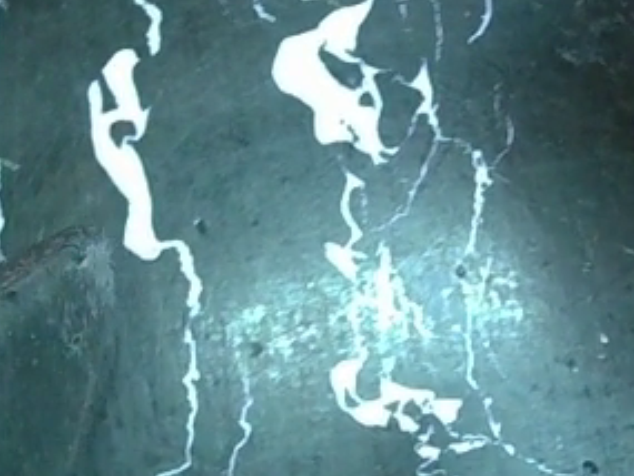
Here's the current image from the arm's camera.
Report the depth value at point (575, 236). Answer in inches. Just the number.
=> 9.5
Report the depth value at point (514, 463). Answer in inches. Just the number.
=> 9.0
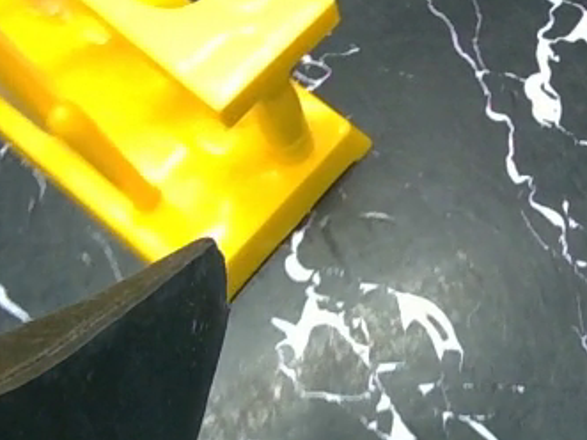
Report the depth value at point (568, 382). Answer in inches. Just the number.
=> 9.2
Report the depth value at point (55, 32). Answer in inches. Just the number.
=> 10.9
